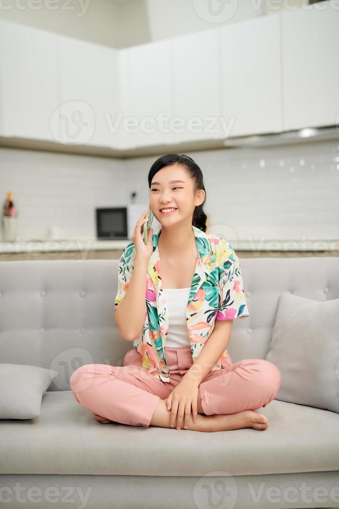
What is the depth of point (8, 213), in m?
3.980
